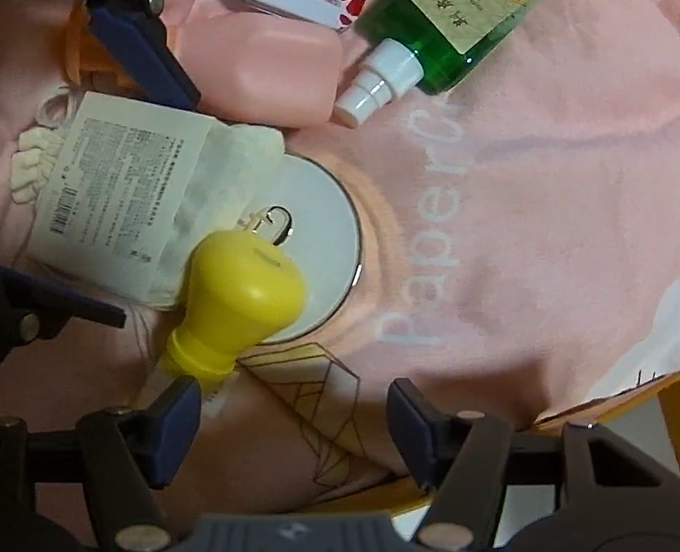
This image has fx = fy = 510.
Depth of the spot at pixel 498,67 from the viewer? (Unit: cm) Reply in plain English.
The spot at pixel 498,67 appears at a camera distance of 21.7 cm.
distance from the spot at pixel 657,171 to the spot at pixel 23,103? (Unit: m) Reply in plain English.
A string stretched from the spot at pixel 657,171 to the spot at pixel 23,103 would measure 0.292 m.
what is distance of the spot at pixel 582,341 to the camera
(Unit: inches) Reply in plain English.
In this image, the depth of the spot at pixel 582,341 is roughly 8.5 in.
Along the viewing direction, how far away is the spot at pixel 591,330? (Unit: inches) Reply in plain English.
The spot at pixel 591,330 is at a depth of 8.5 in.
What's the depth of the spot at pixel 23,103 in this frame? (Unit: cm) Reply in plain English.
The distance from the camera to the spot at pixel 23,103 is 16.3 cm.
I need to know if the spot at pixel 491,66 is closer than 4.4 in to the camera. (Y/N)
N
